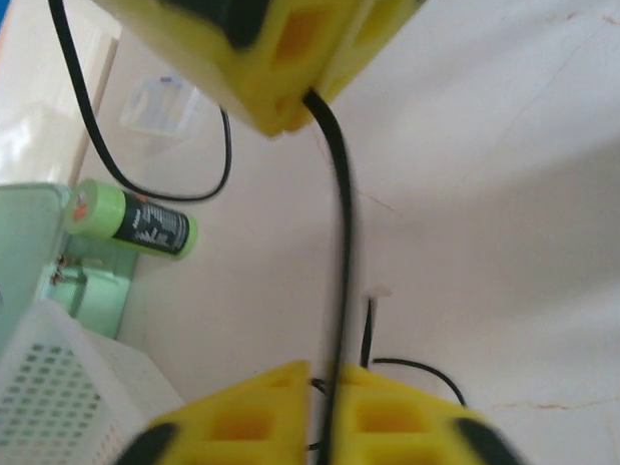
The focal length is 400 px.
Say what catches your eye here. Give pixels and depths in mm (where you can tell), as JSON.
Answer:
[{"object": "black cable", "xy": [346, 195]}, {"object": "green-capped bottle", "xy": [138, 224], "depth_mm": 341}]

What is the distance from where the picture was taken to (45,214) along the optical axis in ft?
1.258

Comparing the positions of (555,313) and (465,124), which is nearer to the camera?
(555,313)

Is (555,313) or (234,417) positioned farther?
(555,313)

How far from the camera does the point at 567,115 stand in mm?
248

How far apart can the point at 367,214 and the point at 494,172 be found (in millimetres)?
93

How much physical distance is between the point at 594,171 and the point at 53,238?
0.433 metres

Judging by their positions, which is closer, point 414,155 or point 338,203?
point 414,155

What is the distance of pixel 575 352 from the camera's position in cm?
21.3

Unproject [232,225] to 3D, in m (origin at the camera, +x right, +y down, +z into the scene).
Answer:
(-0.073, -0.006, 0.373)

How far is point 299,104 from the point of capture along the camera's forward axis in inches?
2.68

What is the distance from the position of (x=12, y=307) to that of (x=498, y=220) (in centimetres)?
44.0

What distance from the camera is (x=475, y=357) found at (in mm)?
238

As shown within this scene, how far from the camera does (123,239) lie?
338 mm

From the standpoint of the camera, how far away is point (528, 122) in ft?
0.850

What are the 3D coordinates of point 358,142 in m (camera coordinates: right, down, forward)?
(0.039, -0.074, 0.324)

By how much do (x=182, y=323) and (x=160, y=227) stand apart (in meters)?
0.093

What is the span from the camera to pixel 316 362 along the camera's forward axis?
29.2 cm
